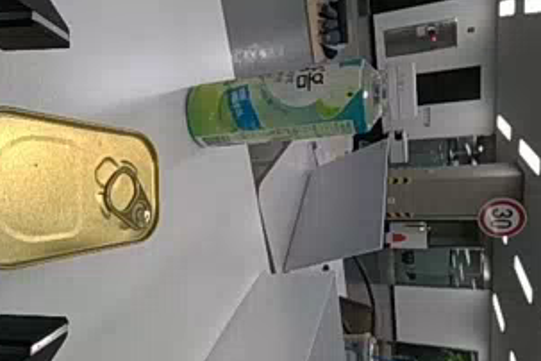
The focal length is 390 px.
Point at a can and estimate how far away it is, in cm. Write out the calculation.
Location: (318, 100)
Opposite edges: (283, 72), (293, 139)
Span in the image = √((293 − 283)² + (139 − 72)²) = 68 px
Physical span ≈ 5.2 cm
Distance = focal length × physical span ÷ span in the image = 390 × 5.2 ÷ 68 = 29.8 cm
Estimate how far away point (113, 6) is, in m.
0.262
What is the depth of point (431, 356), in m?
10.368
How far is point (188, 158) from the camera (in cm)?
33.5
